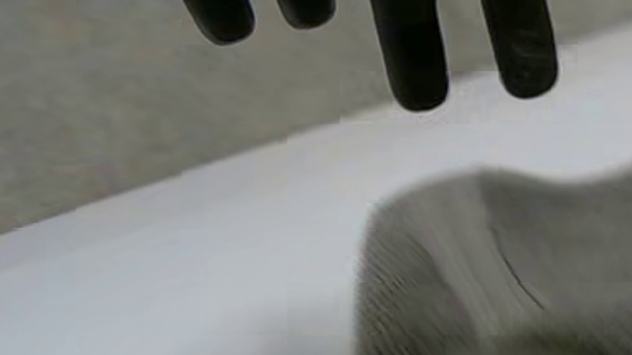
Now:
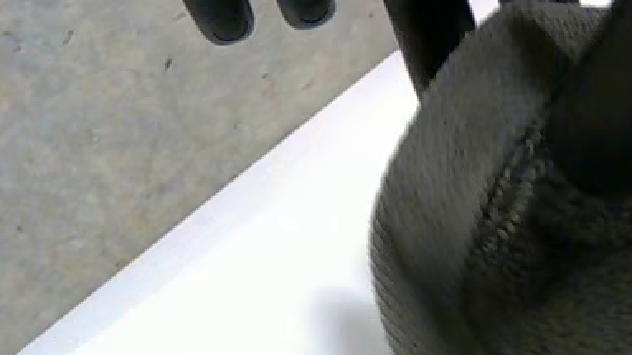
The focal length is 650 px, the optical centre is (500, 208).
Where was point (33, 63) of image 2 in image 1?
[95, 16]
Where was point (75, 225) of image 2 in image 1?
[75, 153]
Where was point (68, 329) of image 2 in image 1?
[38, 236]
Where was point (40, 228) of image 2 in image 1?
[46, 146]
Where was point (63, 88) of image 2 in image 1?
[110, 43]
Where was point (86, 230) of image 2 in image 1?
[83, 160]
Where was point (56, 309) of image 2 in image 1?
[33, 215]
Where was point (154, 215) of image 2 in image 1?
[143, 166]
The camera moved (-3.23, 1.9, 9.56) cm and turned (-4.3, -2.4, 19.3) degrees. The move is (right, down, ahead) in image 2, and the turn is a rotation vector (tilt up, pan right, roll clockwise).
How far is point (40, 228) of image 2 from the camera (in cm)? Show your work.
In image 1: (46, 146)
Lens distortion: small
Corrected for the turn = (46, 146) rotated by (4.3, 2.4, -19.3) degrees = (81, 245)
Parallax in x = 81 - 40 = 41 px
Pixels from centre = 81 - 500 = -419 px
Depth = (focal length × move right - pixels from centre × move ahead) / parallax = (650 × (-3.23) - (-419) × 9.56) / 41 = (-2099.5 - (-4005.64)) / 41 = 1906.14 / 41 = 46.5 cm
